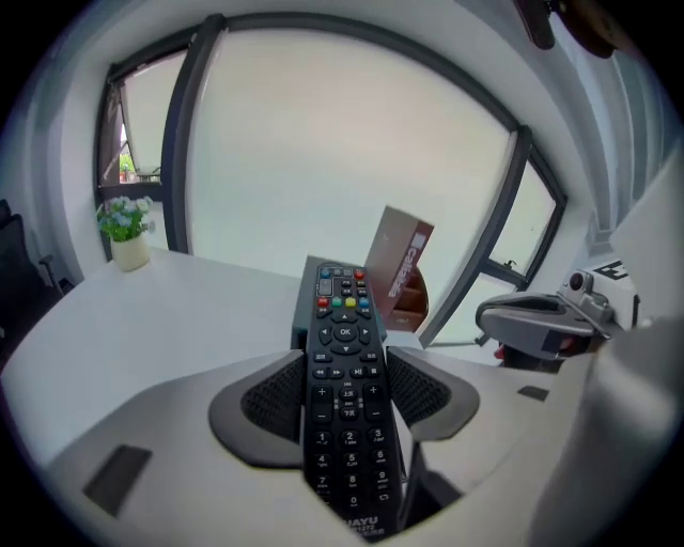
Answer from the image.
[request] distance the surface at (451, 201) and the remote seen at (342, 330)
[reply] roughly 90.4 centimetres
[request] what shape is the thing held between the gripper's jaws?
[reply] a long, thin rectangle
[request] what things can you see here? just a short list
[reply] remote, potted flowers, table, box, chair, windows
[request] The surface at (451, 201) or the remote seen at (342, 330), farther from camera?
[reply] the surface at (451, 201)
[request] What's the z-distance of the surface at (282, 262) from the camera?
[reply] roughly 79.1 centimetres
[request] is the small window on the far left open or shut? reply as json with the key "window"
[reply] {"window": "open"}
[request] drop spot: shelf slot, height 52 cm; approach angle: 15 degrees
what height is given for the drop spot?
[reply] 52 cm
